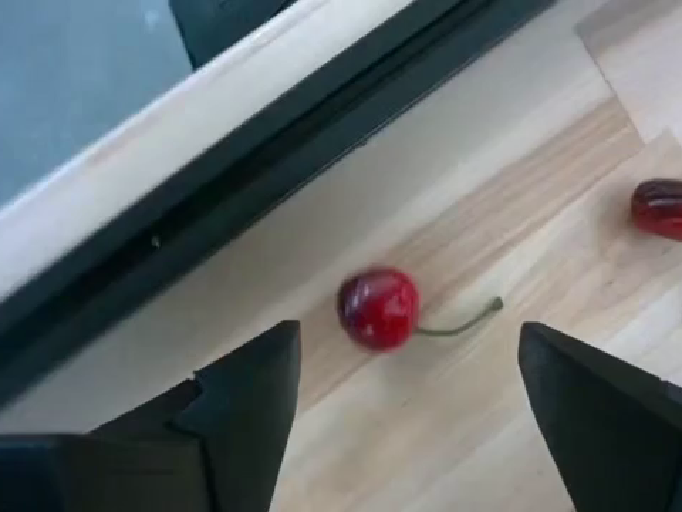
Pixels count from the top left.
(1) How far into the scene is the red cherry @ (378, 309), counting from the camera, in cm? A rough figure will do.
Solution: about 13cm
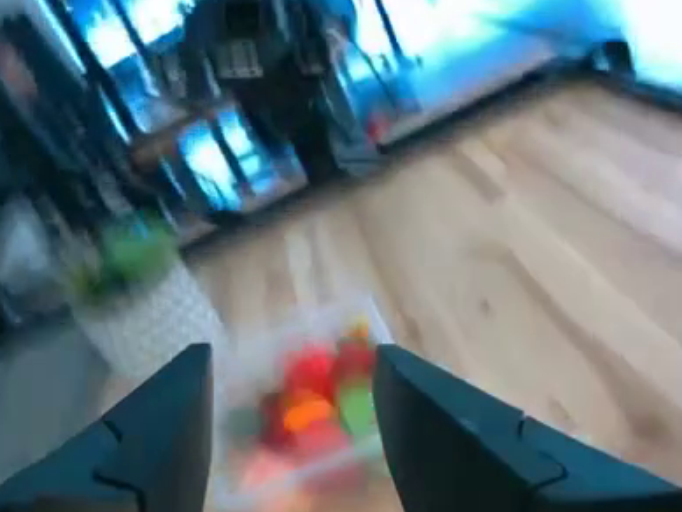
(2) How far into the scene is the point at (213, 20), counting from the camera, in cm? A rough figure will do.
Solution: about 59cm
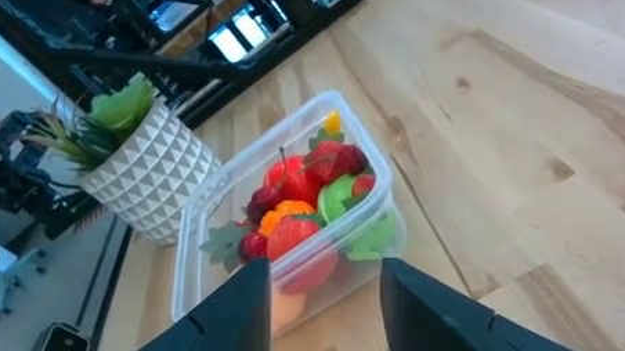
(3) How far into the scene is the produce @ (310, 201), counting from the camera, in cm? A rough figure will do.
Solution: about 34cm
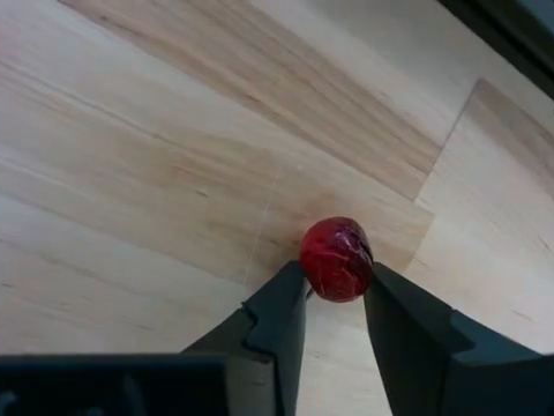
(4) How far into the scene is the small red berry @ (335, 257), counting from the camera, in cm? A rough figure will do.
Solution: about 10cm
